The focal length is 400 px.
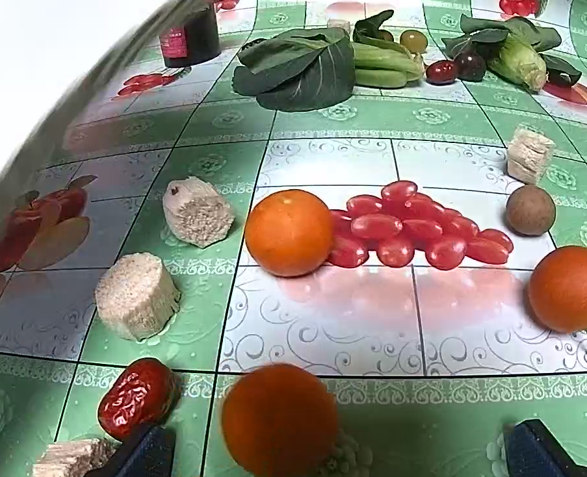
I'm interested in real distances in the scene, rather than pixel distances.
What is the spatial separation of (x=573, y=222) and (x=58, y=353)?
0.23 metres

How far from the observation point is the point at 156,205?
0.629 ft

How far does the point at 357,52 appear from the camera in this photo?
0.26 meters

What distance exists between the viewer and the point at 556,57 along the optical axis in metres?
0.28

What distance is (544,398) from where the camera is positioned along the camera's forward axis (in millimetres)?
103

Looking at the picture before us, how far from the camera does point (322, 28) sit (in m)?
0.30

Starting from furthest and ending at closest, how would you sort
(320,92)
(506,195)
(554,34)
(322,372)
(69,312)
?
(554,34) → (320,92) → (506,195) → (69,312) → (322,372)

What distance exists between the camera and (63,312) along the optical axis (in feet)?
0.49

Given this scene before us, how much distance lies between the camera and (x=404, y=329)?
0.13 m

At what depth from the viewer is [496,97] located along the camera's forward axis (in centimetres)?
26.3

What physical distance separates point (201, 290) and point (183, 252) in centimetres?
2.4

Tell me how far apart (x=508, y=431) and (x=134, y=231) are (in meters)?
0.17

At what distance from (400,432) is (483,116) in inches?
8.40

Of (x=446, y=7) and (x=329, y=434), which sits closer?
(x=329, y=434)

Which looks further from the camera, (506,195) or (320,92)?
(320,92)

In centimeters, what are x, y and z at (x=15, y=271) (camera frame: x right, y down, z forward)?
(-14.5, 1.0, 17.2)

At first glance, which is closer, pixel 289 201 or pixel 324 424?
pixel 324 424

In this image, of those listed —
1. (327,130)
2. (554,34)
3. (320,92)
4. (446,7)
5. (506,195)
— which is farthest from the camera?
(446,7)

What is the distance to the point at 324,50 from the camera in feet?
0.81

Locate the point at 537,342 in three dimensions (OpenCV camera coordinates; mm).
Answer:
(85, 34, 118)

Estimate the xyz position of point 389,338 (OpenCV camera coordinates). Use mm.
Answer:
(31, 33, 127)

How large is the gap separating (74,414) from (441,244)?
0.506 ft

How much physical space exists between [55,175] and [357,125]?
0.20 meters
